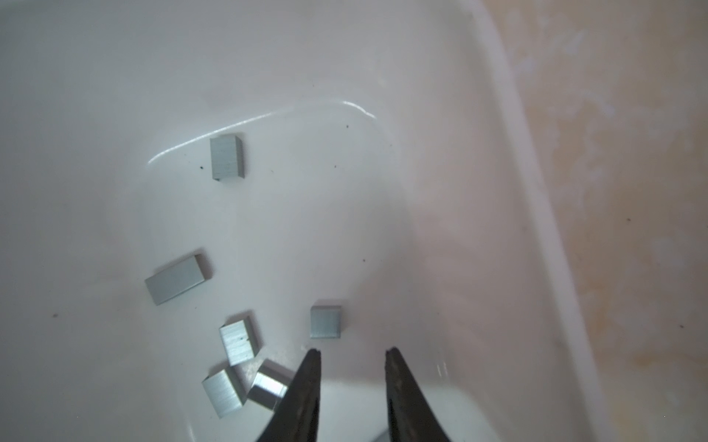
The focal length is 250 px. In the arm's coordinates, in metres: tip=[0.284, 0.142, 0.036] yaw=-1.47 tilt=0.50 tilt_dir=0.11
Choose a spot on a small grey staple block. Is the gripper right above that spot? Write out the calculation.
Small grey staple block: at (183, 275)
Going straight down, the gripper lands at: (349, 333)
Gap right in the picture ≈ -0.079 m
Gap up in the picture ≈ 0.028 m
Picture right, in the arm's axes = (cos(yaw), sin(yaw)) = (cos(-1.47), sin(-1.47)) = (0.101, -0.995)
Picture up, in the arm's axes = (-sin(yaw), cos(yaw)) = (0.995, 0.101)
Move = gap right · picture right + gap up · picture up = -0.079 · (0.101, -0.995) + 0.028 · (0.995, 0.101) = (0.020, 0.081) m
Target = tip + move = (0.284, 0.142) + (0.020, 0.081) = (0.304, 0.223) m
Length of the move = √(0.020² + 0.081²) = 0.083 m
Lined up (within 0.02 m)? 0.083 ≥ 0.02, so no
